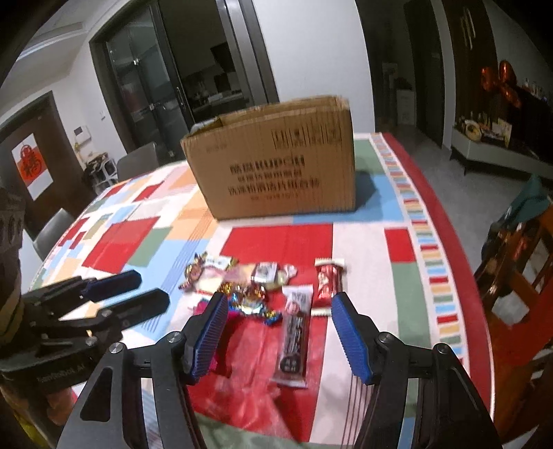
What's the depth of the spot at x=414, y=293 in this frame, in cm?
18.7 centimeters.
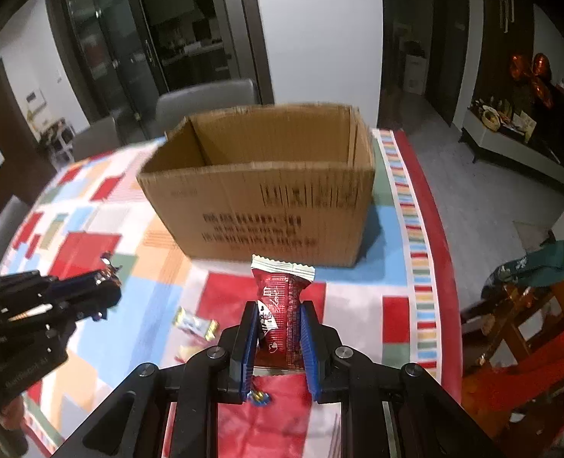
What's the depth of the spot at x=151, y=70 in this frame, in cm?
110.4 centimeters.
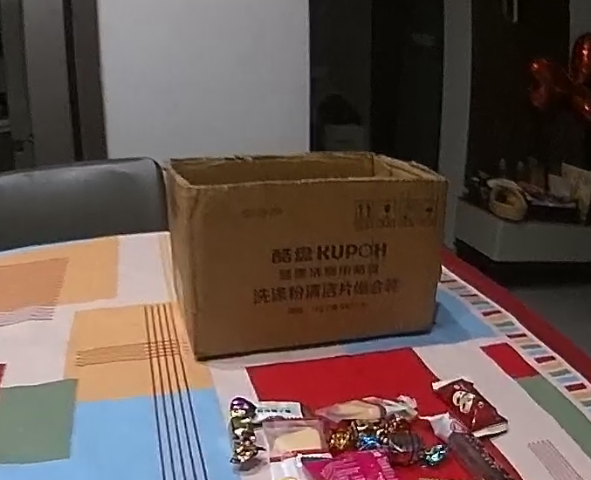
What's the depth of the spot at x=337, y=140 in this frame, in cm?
374.3 centimeters.
